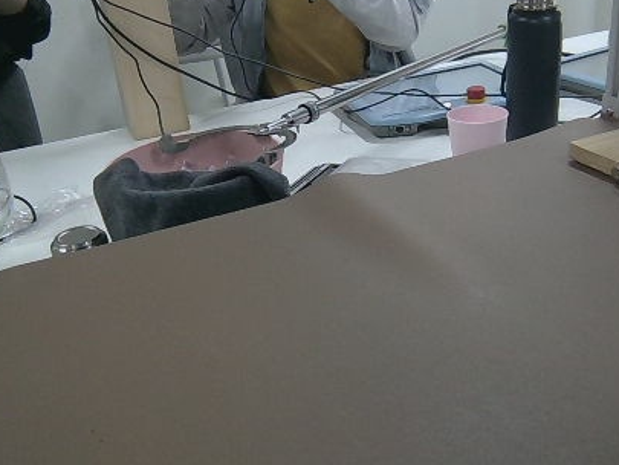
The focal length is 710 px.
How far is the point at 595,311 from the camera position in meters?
0.442

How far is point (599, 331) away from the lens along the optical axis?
422 mm

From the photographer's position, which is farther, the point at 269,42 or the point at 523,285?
the point at 269,42

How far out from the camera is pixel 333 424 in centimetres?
37.7

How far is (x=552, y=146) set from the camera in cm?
69.6

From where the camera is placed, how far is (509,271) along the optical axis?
49.4 centimetres

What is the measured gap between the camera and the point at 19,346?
1.564 feet

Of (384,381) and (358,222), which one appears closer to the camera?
(384,381)

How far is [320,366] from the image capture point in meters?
0.422

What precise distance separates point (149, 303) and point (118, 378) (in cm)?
8.3

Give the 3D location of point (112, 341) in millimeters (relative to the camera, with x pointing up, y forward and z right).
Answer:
(-71, 469, -127)

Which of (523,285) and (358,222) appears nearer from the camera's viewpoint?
(523,285)

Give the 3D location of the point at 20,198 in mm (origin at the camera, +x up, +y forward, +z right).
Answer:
(45, 954, -378)

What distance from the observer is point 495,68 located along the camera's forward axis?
4.044 feet

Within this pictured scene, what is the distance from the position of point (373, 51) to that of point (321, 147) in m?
0.527

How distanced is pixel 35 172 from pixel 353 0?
63.6cm

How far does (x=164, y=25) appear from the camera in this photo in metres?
1.119

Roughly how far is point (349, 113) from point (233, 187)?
1.662 feet

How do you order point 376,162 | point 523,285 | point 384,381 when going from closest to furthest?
point 384,381 → point 523,285 → point 376,162

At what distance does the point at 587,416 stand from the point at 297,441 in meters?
0.150

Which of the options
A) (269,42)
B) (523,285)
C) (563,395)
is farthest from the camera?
(269,42)

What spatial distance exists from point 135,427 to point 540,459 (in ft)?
0.696

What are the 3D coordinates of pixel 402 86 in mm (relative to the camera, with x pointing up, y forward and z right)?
(247, 1193, 158)
